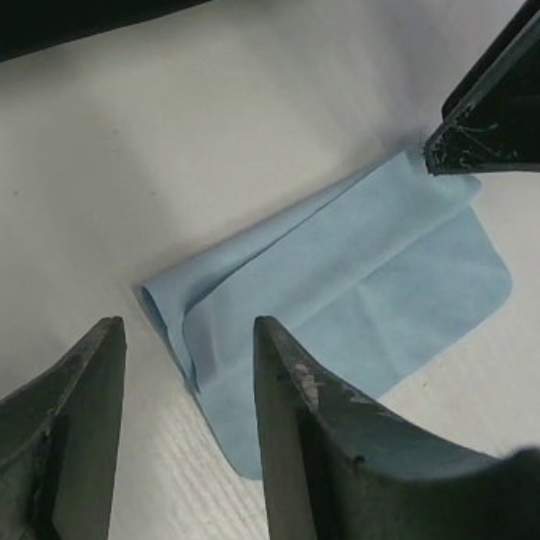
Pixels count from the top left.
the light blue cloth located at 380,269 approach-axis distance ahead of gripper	5.3 centimeters.
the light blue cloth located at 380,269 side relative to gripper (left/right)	Right.
